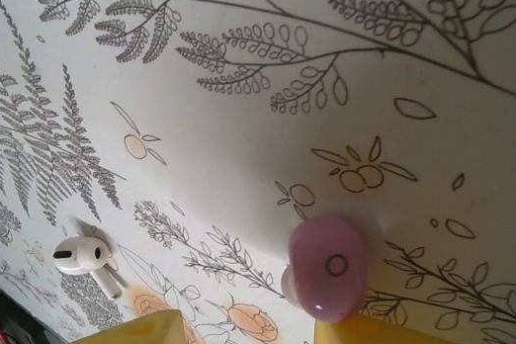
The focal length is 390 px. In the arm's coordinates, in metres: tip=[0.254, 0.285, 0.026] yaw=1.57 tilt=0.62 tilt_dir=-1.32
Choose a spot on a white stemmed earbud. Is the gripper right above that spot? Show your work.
White stemmed earbud: pixel (83, 255)
Where the gripper would land: (280, 285)
Gap right in the image ≈ -0.081 m
Gap up in the image ≈ -0.025 m (measured in the arm's xy plane; from this camera angle, the point appears above the landing spot)
Image right, in the arm's axes = (cos(yaw), sin(yaw)) = (cos(1.57), sin(1.57)) = (0.001, 1.000)
Image up, in the arm's axes = (-sin(yaw), cos(yaw)) = (-1.000, 0.001)
Move = gap right × image right + gap up × image up = -0.081 × (0.001, 1.000) + (-0.025) × (-1.000, 0.001) = (0.025, -0.081) m
Goal = tip + move = (0.254, 0.285) + (0.025, -0.081) = (0.279, 0.204) m
Length of the move = √(0.025² + (-0.081)²) = 0.085 m
Lined up (within 0.02 m)? 0.085 ≥ 0.02, so no
